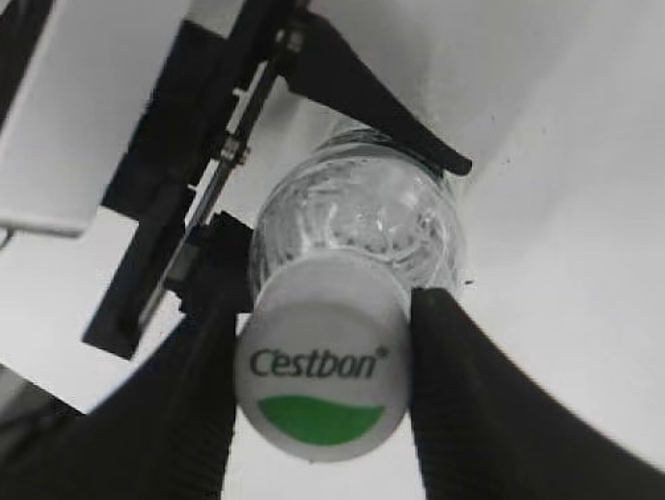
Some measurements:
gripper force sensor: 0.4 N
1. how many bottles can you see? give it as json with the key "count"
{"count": 1}
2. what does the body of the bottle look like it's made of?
clear plastic
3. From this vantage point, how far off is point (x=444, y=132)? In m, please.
Approx. 0.263 meters
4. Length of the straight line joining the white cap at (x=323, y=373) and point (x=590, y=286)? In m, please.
Approx. 0.202 meters
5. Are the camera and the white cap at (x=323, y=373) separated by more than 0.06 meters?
Yep
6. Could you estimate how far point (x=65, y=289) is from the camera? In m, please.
Approx. 0.315 meters
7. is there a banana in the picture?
no, there's no banana in view.
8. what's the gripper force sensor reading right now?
0.4 N
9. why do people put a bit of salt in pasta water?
it seasons the pasta while it cooks so it tastes better.
